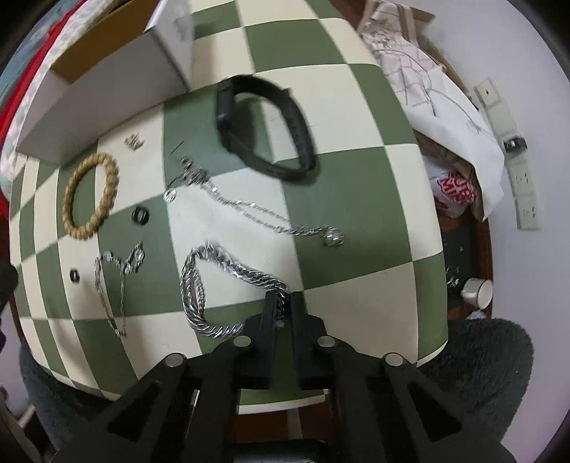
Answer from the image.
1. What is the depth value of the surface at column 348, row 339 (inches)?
5.1
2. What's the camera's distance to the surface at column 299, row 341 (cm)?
8.2
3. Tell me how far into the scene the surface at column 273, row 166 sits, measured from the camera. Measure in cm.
12.4
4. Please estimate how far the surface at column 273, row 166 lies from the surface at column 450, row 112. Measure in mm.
549
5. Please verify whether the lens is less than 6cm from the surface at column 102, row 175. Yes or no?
no
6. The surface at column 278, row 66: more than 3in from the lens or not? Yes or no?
yes
